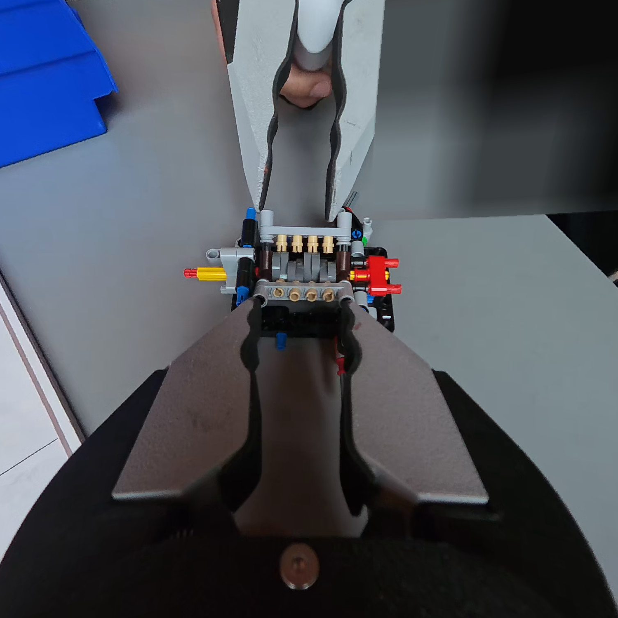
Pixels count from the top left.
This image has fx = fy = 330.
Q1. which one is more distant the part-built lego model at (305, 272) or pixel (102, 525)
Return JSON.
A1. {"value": "part-built lego model at (305, 272)"}

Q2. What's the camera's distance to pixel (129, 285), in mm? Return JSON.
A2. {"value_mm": 194}

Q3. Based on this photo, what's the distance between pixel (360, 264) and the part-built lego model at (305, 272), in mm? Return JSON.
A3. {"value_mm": 28}

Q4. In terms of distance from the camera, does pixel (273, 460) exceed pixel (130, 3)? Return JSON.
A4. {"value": false}

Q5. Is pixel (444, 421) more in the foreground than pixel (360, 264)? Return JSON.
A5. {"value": true}

